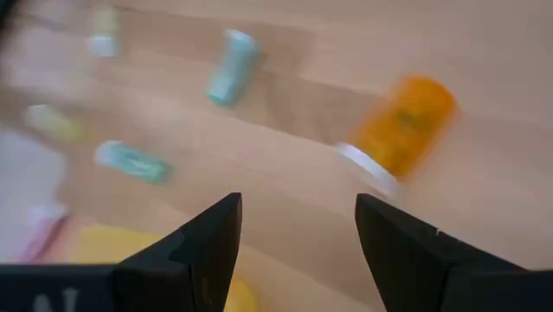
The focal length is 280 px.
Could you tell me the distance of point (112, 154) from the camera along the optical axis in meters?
0.26

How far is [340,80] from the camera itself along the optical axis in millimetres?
222

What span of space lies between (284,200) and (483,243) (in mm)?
129

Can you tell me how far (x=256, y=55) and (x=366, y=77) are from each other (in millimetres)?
102

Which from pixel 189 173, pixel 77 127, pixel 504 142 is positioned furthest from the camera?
pixel 77 127

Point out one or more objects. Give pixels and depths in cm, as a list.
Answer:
- white cap (369, 168): 16.5 cm

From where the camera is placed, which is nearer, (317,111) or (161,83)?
(317,111)

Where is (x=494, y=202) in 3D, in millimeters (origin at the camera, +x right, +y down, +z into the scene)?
(132, 28, 168)

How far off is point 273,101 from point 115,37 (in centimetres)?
24.1

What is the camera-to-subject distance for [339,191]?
0.20m

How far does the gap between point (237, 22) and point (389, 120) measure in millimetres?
179

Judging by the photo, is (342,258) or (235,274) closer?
(342,258)

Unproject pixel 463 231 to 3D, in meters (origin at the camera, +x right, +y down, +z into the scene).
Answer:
(0.115, 0.046, 0.170)

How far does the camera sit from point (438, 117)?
184 mm

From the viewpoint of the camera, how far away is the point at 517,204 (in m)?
0.16

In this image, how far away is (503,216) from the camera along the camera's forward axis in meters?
0.17

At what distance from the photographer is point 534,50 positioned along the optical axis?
0.18m

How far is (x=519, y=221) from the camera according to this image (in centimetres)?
16.1
